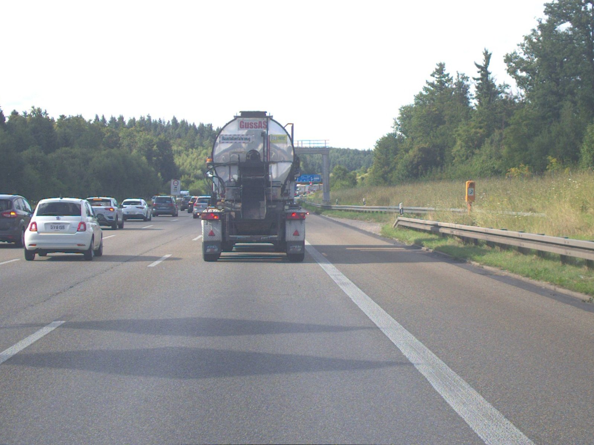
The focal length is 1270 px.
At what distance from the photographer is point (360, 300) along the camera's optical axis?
733 inches

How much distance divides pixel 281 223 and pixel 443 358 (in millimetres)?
17802

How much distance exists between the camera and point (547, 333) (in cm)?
1435

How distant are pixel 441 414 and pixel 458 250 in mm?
25021

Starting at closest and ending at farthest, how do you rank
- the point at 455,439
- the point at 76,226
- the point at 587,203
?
1. the point at 455,439
2. the point at 76,226
3. the point at 587,203

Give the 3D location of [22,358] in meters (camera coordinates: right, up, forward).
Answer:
(-2.61, -1.28, 12.02)

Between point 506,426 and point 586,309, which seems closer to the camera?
point 506,426

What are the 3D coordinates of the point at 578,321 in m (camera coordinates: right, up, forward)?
(3.47, -1.21, 15.73)

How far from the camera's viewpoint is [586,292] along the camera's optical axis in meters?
20.1

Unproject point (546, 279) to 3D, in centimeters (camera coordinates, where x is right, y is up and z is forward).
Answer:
(450, -103, 2305)

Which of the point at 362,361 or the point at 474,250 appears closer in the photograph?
the point at 362,361

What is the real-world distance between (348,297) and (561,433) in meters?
11.0

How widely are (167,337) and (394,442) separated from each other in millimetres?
6056

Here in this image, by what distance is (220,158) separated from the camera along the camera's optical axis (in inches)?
1381

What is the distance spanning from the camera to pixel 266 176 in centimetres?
2995

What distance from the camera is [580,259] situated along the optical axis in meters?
24.3

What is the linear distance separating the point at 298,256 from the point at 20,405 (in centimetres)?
2075

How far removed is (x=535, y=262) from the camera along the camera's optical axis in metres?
25.8

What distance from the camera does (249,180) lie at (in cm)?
3010

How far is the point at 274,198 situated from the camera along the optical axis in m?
29.8

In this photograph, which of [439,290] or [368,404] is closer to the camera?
[368,404]

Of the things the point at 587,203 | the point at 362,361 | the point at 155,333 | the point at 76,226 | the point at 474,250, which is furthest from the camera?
the point at 587,203

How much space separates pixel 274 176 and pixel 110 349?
57.0ft
